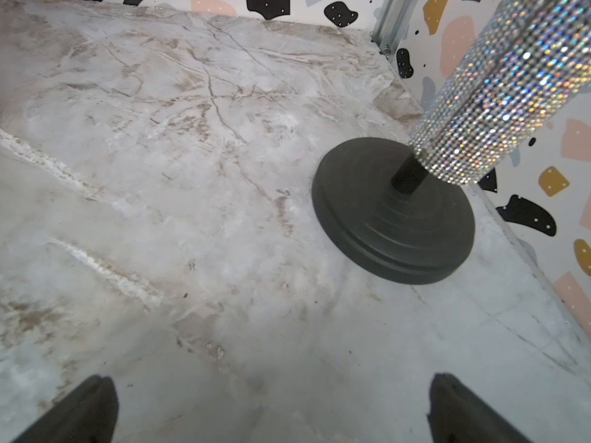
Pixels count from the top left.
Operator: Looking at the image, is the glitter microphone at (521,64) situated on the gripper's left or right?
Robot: I'd say right.
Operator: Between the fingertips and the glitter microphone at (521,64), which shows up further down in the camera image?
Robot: The fingertips are further down in the camera image.
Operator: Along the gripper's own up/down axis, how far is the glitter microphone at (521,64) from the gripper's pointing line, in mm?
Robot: Shift 78 millimeters up to line up.
